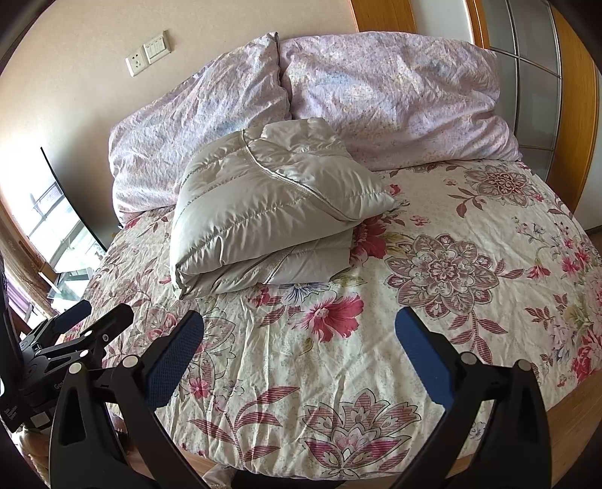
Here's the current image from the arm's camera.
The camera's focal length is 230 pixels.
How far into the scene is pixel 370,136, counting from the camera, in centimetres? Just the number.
43.0
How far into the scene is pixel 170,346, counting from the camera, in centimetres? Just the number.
7.9
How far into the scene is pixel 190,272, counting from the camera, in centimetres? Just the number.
25.2
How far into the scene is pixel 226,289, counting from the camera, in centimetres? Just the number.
28.5
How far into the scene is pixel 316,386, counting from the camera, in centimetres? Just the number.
19.6
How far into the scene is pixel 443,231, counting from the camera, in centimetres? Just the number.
29.1
